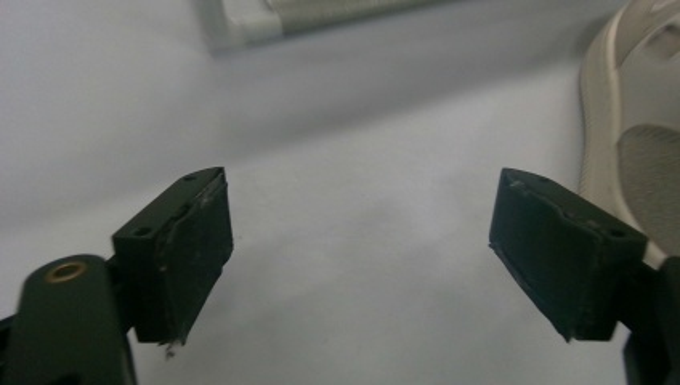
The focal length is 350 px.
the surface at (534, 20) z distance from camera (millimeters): 197
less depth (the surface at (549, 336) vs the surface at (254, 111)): surface at (549, 336)
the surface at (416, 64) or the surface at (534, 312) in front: surface at (534, 312)
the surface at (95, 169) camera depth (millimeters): 136
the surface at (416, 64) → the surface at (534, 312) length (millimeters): 122
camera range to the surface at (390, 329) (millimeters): 110
